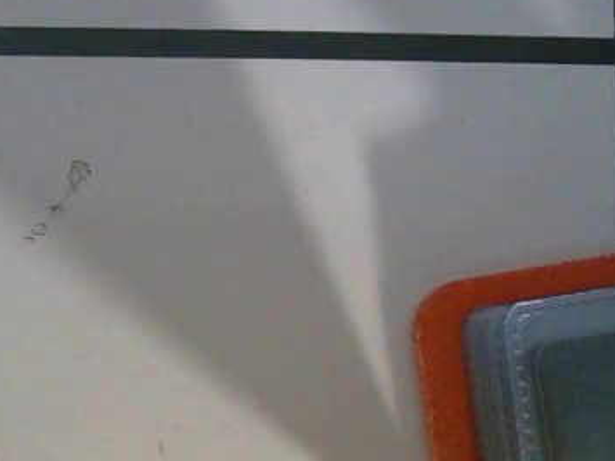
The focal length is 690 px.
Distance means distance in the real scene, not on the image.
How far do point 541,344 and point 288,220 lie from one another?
3.7 cm

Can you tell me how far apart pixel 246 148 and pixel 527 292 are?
44 millimetres

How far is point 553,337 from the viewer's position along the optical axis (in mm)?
92

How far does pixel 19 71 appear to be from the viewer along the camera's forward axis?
9.2 centimetres

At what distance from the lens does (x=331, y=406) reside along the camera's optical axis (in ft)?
0.310

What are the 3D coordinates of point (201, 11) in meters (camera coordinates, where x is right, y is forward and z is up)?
(-0.015, 0.097, 0.030)

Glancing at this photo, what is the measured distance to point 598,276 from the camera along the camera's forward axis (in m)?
0.102

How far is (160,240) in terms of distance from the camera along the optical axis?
93mm

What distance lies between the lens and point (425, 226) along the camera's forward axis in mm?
100

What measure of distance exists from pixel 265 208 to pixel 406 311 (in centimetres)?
2.4

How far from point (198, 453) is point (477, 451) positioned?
0.039 m

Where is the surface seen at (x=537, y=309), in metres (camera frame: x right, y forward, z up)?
(0.030, 0.093, -0.011)

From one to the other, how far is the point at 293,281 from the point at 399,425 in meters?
0.025

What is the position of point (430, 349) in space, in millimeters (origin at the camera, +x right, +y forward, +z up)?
(17, 97, -17)

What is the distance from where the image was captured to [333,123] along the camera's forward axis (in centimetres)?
9.9

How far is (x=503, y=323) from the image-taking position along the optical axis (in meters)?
0.092

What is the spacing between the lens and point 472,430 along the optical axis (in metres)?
0.097

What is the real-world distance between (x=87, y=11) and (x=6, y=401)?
54mm
